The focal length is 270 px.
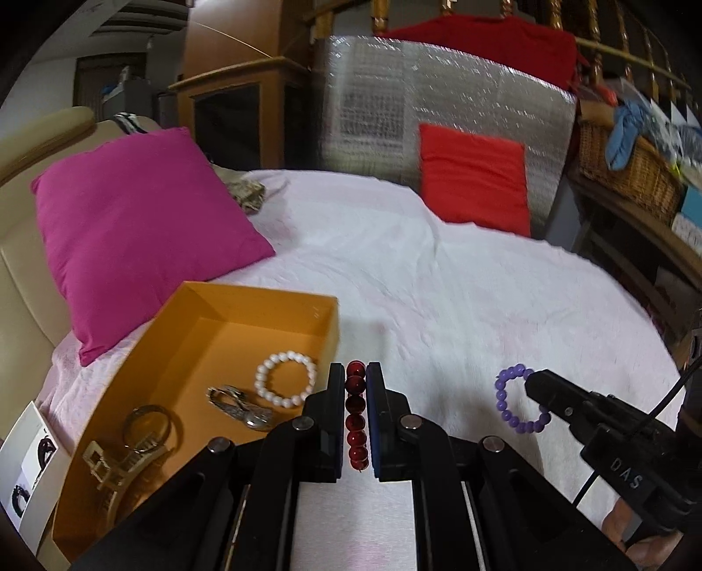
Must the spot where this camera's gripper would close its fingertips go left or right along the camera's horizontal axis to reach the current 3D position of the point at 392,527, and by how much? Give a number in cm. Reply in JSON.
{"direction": "right", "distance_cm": 3.3}

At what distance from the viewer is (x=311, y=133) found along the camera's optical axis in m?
0.877

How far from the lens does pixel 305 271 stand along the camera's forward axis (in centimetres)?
43.0

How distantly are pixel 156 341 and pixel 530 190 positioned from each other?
1225mm

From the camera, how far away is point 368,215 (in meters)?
0.551

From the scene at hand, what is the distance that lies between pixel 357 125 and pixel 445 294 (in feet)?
2.624

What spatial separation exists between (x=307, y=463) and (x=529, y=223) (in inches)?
38.71

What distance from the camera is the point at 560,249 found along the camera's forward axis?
616mm

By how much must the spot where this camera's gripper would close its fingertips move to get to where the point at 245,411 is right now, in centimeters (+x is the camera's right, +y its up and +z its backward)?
(-9.6, -6.6, -8.9)

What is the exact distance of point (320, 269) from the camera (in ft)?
1.421

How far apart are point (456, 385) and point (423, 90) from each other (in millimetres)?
955

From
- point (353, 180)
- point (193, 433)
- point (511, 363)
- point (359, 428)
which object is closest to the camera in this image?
point (359, 428)

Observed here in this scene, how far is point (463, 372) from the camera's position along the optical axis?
0.933ft

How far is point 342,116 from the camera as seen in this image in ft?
2.724

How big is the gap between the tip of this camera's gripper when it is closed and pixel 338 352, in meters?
0.167

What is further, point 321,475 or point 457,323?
point 457,323

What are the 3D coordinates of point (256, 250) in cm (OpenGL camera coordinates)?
(-16.9, 9.2, -45.7)

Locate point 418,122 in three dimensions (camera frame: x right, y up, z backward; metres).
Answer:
(0.247, 0.647, -0.795)

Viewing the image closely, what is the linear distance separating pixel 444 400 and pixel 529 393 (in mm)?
120

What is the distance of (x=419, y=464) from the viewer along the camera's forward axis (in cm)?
6.4

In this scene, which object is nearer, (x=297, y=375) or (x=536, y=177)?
(x=297, y=375)

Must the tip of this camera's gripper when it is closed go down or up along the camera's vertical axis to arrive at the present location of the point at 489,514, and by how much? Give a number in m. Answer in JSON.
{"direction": "down", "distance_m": 0.018}

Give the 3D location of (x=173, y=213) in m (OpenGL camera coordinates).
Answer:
(-0.272, 0.134, -0.332)

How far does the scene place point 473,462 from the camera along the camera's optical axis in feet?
0.211

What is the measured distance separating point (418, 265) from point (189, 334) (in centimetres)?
37.7

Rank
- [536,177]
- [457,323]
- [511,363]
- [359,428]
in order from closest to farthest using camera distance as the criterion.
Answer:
[359,428], [511,363], [457,323], [536,177]

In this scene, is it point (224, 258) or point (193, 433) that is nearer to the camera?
point (193, 433)
